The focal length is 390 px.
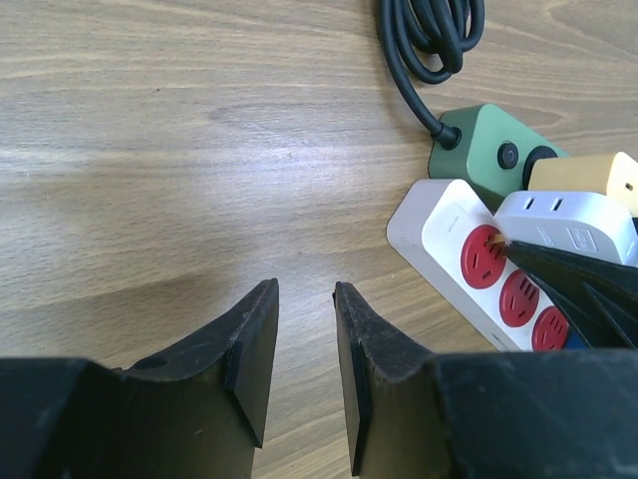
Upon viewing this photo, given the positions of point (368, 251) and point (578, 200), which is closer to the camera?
point (578, 200)

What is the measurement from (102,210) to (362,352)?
0.125 m

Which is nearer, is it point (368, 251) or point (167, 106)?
point (167, 106)

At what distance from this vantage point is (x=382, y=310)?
0.226m

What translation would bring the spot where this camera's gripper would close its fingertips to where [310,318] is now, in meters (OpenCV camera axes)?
(0.000, 0.022, 0.054)

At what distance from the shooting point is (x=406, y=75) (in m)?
0.203

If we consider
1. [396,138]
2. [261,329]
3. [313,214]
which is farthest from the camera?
[396,138]

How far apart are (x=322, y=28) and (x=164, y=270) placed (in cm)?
13.7

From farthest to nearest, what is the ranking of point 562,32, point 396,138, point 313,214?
point 562,32
point 396,138
point 313,214

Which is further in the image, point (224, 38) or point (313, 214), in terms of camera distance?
point (313, 214)

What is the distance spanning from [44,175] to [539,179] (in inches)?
9.37

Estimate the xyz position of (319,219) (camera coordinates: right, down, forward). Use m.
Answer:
(-0.001, -0.013, 0.200)

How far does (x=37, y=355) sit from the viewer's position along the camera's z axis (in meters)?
0.148

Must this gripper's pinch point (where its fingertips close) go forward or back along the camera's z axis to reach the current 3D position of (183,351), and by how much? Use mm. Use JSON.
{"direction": "back", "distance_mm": 69}

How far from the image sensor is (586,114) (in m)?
0.306

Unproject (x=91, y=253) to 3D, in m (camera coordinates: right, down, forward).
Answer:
(-0.091, 0.003, 0.153)

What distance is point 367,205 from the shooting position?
0.214m

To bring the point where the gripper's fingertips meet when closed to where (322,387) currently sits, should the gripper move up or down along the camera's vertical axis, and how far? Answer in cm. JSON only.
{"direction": "down", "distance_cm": 6.1}

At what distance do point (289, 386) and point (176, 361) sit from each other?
0.139 m

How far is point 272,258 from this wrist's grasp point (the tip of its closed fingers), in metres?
0.045

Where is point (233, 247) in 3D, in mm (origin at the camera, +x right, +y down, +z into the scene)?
(-41, 1, 180)

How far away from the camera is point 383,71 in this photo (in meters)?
0.210

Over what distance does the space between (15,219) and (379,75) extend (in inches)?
7.00

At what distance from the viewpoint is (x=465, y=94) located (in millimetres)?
241

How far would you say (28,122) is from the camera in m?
0.139

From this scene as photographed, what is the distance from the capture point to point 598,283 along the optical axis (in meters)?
0.168

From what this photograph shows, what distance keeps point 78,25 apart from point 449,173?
0.601 feet
